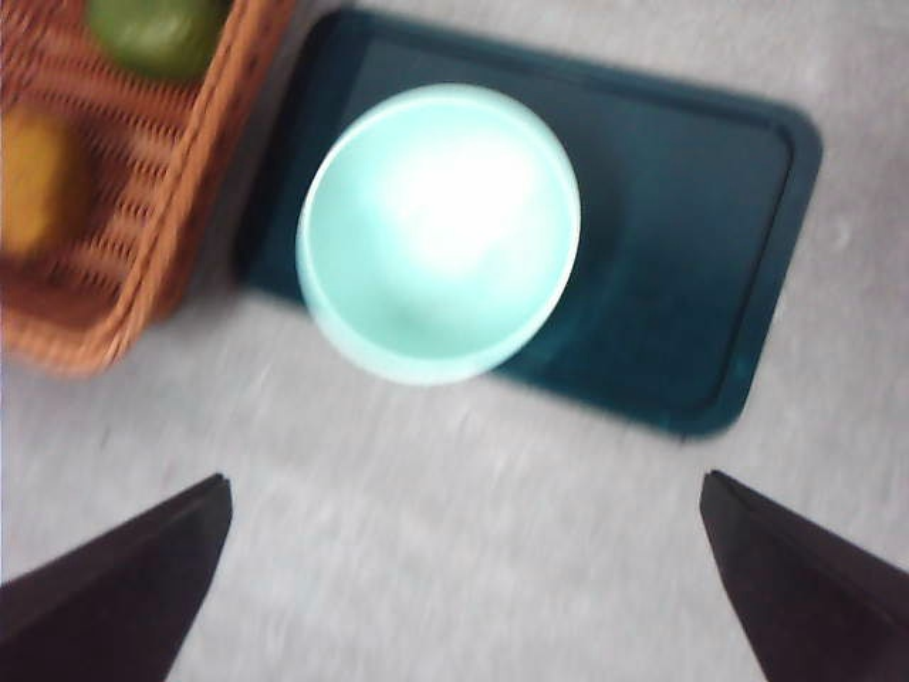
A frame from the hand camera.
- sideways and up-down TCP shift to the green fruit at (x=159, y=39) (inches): 5.8 to the left / 3.7 up
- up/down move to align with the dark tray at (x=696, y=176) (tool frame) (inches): 1.3 up
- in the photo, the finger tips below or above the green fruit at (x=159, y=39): below
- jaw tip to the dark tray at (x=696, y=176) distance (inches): 9.4
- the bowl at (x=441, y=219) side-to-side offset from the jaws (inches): 0.5 to the left
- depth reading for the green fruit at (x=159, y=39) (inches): 12.2
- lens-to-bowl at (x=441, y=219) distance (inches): 12.4
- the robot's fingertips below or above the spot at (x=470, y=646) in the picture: above
